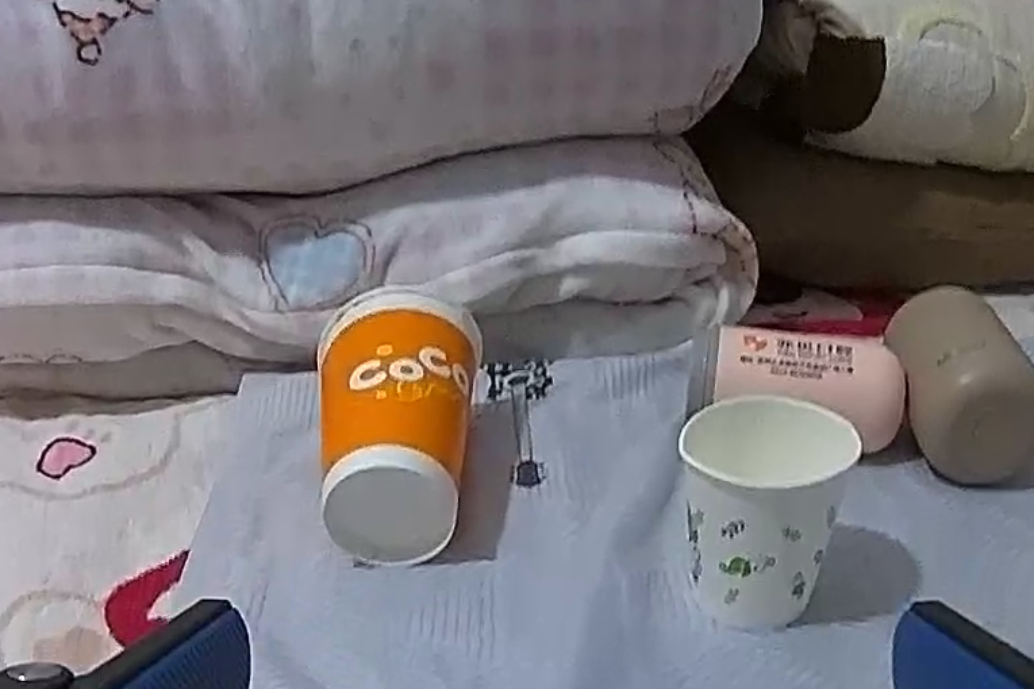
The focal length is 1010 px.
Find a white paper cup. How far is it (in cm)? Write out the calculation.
Pixel: (761, 451)
Edges: (711, 615), (786, 399)
Apparent span = sqrt((786 - 711)^2 + (615 - 399)^2) = 229 px
Actual span: about 9.5 cm
Distance = focal length * actual span / apparent span = 1010 * 9.5 / 229 = 41.9 cm
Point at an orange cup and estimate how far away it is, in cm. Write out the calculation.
Pixel: (400, 354)
Edges: (320, 416), (465, 436)
Apparent span = sqrt((465 - 320)^2 + (436 - 416)^2) = 146 px
Actual span: about 6.7 cm
Distance = focal length * actual span / apparent span = 1010 * 6.7 / 146 = 46.3 cm
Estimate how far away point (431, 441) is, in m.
0.44
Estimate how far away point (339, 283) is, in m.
0.57
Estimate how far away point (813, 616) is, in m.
0.41
